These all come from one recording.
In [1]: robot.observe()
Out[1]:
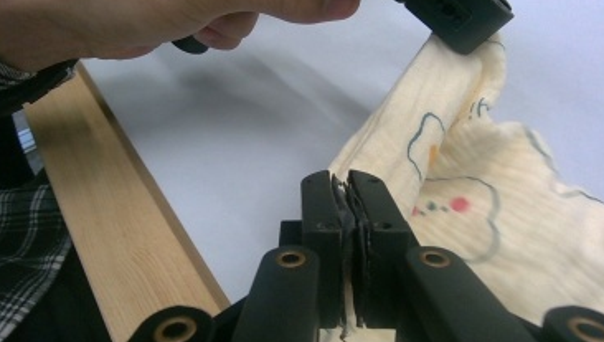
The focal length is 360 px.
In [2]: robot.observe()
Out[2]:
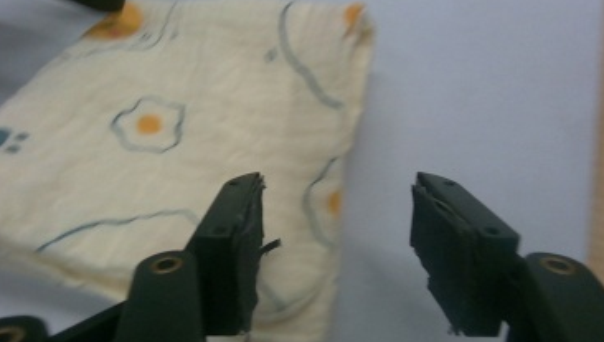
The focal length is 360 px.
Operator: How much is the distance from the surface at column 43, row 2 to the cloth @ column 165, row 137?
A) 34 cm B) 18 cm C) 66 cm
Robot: B
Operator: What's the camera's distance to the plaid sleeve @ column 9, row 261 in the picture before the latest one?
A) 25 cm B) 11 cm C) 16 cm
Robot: A
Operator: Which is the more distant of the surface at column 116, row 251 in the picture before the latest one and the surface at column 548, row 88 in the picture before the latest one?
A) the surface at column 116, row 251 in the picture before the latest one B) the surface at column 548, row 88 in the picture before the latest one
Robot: B
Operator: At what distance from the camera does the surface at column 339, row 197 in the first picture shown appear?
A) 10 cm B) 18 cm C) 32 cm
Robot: A
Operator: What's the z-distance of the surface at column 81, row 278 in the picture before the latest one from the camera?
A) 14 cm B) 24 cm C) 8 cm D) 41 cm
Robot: B
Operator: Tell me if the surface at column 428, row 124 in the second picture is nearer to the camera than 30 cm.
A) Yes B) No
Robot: A
